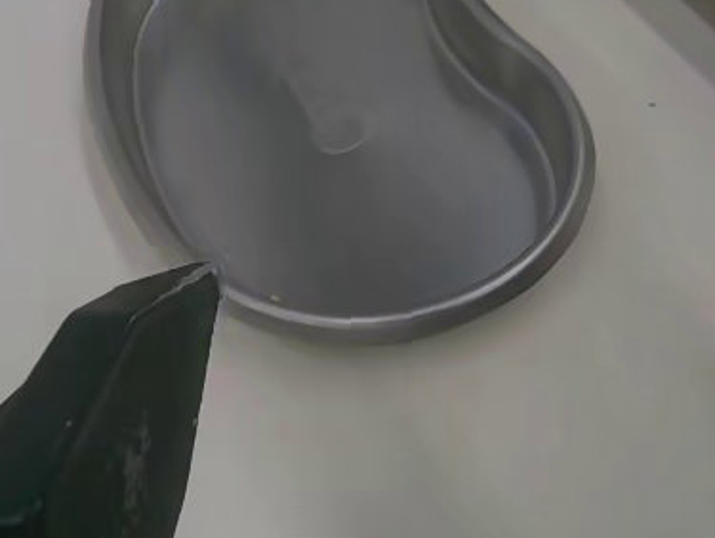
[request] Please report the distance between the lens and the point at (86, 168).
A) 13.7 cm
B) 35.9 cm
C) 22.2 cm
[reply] C)
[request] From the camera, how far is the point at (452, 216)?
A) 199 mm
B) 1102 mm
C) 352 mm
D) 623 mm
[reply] A)
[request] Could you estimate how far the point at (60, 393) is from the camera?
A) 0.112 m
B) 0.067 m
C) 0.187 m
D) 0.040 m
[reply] B)
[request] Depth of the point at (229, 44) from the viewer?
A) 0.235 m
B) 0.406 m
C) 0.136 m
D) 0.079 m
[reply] A)
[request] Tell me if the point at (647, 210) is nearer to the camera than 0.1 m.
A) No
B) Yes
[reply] A)
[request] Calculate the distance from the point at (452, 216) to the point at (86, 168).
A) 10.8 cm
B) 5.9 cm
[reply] A)
